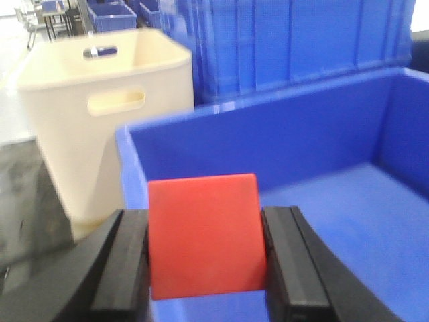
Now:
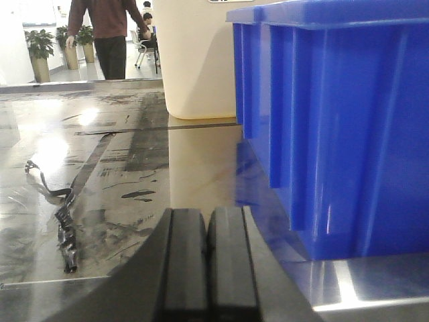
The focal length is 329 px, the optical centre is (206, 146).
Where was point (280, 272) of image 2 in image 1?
on the gripper
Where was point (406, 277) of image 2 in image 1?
out of view
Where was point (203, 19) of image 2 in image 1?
[90, 131]
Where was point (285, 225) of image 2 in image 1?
out of view
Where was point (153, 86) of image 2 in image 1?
hidden
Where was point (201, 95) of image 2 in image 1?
[102, 197]
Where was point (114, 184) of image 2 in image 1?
out of view
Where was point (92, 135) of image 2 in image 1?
out of view
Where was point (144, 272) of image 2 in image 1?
on the gripper
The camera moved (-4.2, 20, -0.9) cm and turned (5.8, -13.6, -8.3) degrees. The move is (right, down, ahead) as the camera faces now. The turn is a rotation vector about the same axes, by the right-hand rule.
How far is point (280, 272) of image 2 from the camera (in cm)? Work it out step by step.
Match in image 1: it moves with the camera, so can't triangulate
Depth ≈ 7.8 cm
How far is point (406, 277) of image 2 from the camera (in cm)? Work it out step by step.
Match in image 1: out of view, so can't triangulate
Depth ≈ 20.6 cm
